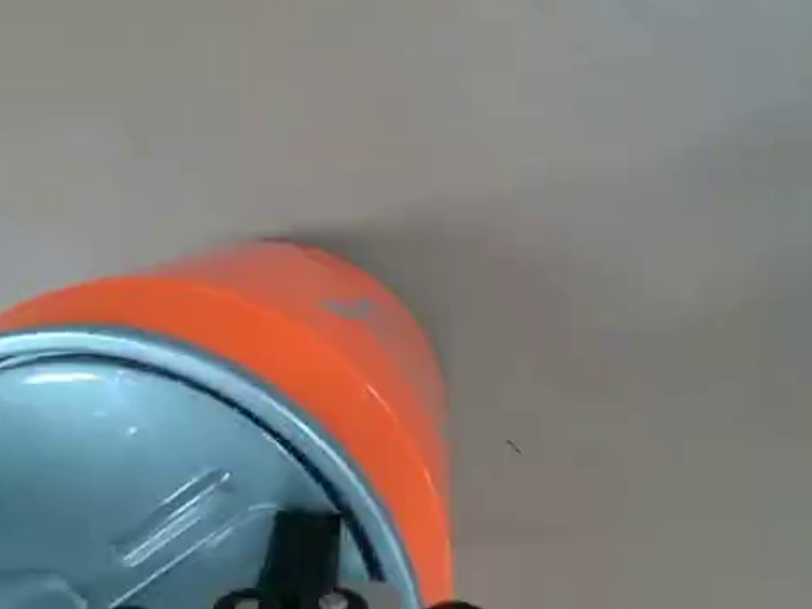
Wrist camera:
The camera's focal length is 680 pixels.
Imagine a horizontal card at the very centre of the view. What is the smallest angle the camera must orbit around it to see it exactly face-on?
8°.
